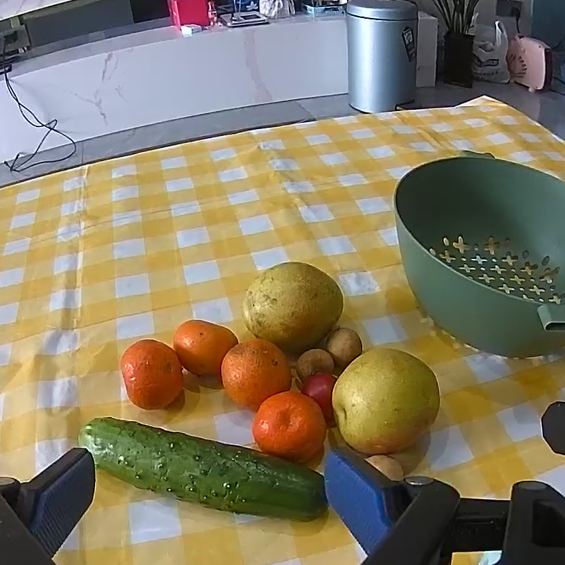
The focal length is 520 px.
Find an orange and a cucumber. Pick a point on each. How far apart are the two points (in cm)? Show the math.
Orange: pixel (289, 426), depth ≈ 29.0 cm
Cucumber: pixel (219, 476), depth ≈ 27.2 cm
Difference across the image ≈ 4.7 cm
Depth difference = 29.0 - 27.2 = 1.8 cm
Distance = sqrt(difference across the image^2 + depth difference^2) = sqrt(4.7^2 + 1.8^2) = 5.0 cm
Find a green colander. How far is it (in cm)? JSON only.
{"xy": [512, 259], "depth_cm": 41.6}
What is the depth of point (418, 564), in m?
0.069
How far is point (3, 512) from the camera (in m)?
0.085
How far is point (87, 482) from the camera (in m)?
0.131
